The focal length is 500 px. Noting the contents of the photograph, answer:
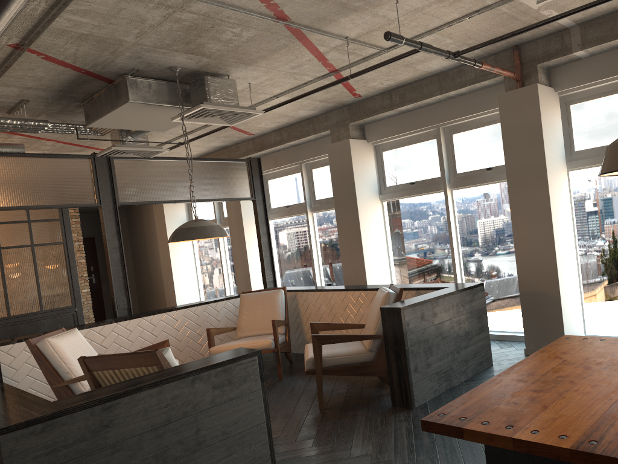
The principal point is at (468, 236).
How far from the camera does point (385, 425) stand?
3758 mm

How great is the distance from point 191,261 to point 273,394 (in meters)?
6.61

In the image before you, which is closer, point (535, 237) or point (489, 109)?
point (535, 237)

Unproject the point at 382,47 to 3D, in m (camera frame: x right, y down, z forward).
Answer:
(-0.79, -1.73, 4.58)

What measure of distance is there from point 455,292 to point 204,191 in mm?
4449

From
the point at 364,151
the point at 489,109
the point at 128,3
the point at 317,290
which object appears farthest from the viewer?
the point at 364,151

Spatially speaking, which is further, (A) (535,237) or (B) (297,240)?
(B) (297,240)

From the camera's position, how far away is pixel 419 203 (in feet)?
21.5

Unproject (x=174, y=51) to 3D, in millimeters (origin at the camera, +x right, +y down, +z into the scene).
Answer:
(-2416, -1518, 4116)

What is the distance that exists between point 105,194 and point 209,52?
9.84ft

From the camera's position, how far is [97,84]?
466 cm

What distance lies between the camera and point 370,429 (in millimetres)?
3712

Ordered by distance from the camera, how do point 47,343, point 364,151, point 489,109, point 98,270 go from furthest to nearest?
point 98,270 → point 364,151 → point 489,109 → point 47,343

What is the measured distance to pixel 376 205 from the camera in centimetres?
681

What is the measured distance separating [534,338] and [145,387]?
3467 millimetres

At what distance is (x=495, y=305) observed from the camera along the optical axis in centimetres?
601

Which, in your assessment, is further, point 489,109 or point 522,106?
point 489,109

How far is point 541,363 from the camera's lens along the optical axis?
221 cm

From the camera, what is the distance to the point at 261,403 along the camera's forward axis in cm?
298

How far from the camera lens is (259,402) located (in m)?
2.98

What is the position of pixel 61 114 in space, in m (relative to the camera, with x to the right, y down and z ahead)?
(-4.42, -1.33, 5.45)

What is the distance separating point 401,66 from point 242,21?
5.86 feet

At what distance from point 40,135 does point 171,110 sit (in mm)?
2698
